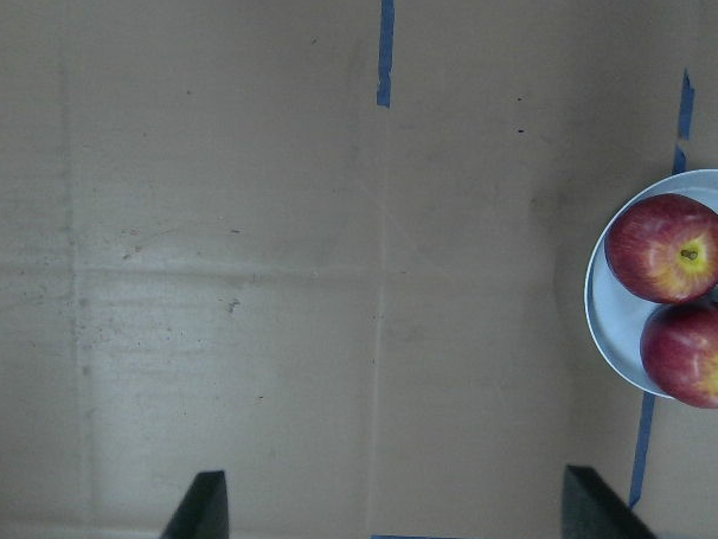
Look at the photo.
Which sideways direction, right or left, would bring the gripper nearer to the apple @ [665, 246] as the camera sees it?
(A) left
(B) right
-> (B) right
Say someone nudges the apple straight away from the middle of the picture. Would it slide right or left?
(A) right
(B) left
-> (A) right
